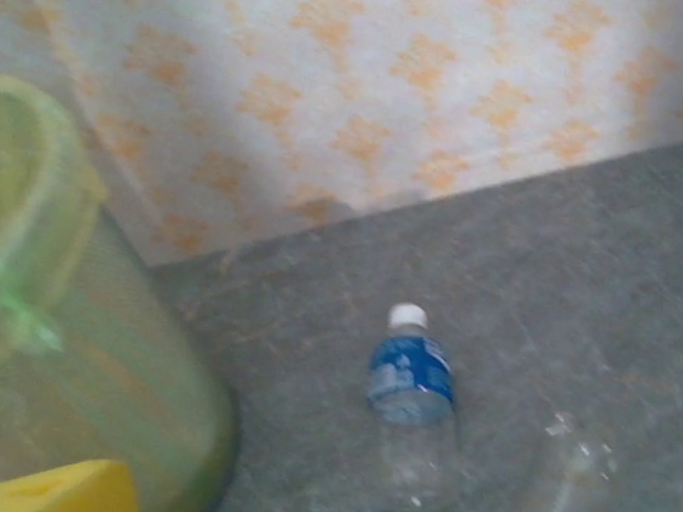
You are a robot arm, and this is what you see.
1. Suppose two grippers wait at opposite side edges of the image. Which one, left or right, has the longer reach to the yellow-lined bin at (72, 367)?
right
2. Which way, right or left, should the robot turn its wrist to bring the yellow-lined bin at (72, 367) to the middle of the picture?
left
